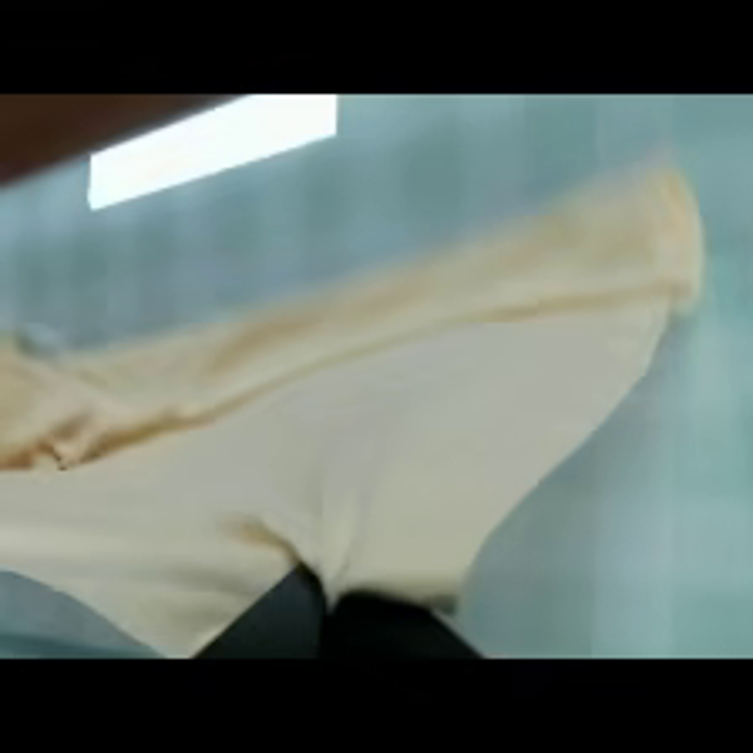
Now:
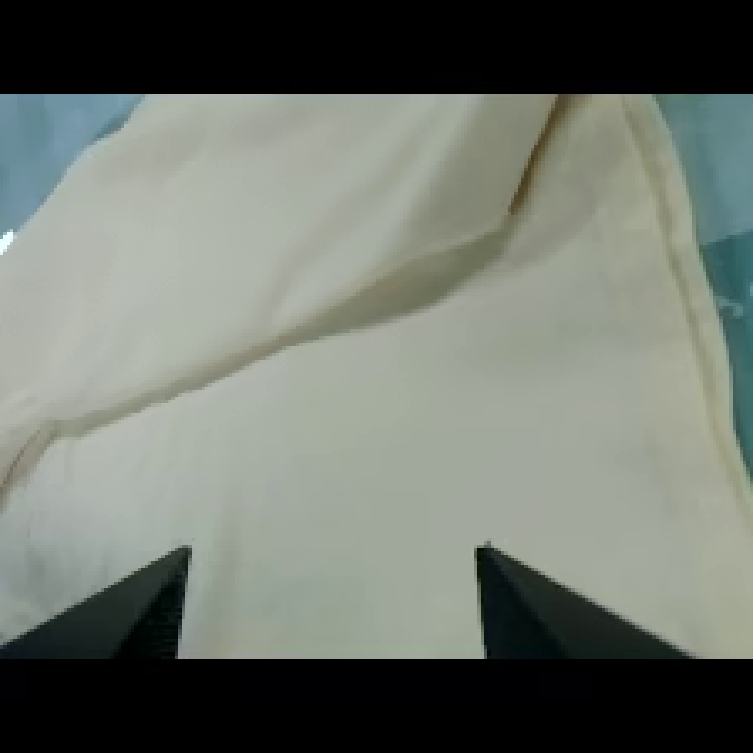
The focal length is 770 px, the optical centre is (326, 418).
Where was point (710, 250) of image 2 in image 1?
out of view
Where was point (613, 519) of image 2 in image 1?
out of view
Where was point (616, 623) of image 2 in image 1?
on the gripper
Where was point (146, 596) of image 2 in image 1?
on the gripper
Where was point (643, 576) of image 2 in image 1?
out of view
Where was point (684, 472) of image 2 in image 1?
out of view
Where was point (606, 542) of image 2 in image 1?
out of view
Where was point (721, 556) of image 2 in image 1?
out of view
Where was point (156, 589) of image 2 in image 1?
on the gripper
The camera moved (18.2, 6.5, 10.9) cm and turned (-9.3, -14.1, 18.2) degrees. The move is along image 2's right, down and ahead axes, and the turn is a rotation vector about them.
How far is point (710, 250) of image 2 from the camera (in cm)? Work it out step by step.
In image 1: out of view, so can't triangulate
Depth by eye ~ 23.2 cm
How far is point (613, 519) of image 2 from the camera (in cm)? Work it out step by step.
In image 1: out of view, so can't triangulate
Depth by eye ~ 26.5 cm
